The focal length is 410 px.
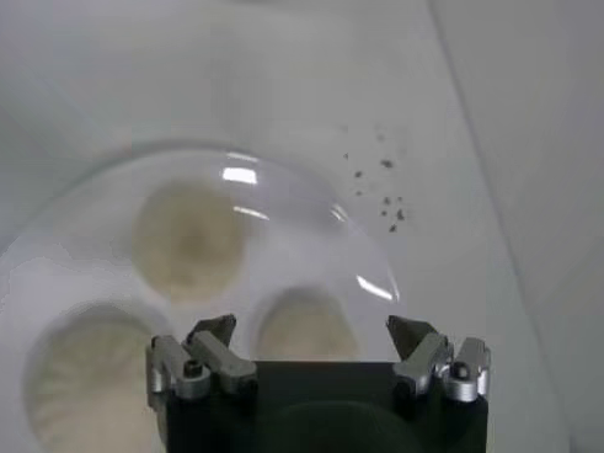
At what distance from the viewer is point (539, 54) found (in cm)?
44.0

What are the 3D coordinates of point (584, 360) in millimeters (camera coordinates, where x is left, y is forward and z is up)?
(-294, 425, -139)

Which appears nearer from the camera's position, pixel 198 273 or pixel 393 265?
pixel 198 273

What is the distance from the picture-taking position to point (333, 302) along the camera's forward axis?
1.145 ft

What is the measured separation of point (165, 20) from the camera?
1.184 feet

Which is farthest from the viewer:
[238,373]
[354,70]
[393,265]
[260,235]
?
[354,70]

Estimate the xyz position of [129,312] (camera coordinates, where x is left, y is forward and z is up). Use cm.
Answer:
(11.8, 27.5, -5.8)

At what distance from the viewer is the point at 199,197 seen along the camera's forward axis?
31.3 centimetres

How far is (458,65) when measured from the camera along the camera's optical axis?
0.528m

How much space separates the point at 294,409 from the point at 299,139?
29.3 cm

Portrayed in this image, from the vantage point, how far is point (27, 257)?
243 mm

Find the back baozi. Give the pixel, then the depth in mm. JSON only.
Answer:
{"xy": [308, 321], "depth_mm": 335}

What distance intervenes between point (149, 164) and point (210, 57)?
13.7cm

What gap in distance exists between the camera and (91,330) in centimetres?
26.0

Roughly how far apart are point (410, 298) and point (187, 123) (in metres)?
0.262

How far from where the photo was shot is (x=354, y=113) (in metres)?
0.432

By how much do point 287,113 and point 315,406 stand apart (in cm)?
30.7

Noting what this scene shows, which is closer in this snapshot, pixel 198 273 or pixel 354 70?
pixel 198 273
